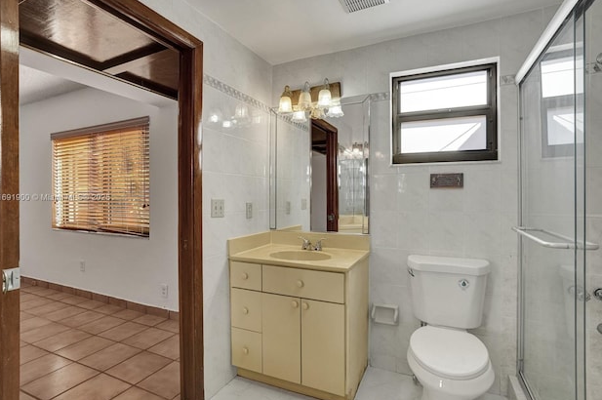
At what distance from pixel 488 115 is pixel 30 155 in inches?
179

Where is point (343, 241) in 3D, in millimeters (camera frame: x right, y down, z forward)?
(310, 300, 2268)

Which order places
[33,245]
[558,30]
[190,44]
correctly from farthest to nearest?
[33,245], [190,44], [558,30]

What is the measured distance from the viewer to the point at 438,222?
79.8 inches

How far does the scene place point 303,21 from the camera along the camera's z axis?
75.7 inches

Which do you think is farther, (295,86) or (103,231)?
(103,231)

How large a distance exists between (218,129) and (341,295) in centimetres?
122

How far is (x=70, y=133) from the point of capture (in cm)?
330

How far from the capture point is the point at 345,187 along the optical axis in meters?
2.28

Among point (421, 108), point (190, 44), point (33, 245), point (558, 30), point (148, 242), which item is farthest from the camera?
point (33, 245)

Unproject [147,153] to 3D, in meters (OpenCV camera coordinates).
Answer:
(-1.50, -0.45, 3.02)

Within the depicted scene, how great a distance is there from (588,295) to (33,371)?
10.9 feet

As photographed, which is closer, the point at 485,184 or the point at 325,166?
the point at 485,184

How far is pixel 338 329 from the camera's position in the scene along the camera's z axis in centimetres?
173

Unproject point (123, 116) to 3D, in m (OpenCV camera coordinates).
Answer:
(-1.80, -0.84, 3.12)

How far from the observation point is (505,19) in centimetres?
187

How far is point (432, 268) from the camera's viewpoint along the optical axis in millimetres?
1862

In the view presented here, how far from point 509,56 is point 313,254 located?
5.71ft

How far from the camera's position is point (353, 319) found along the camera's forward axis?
183 cm

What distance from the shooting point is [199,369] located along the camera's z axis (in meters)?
1.79

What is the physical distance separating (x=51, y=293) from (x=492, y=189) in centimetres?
460

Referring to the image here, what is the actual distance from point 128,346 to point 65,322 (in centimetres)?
93

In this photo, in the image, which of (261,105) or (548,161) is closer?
(548,161)
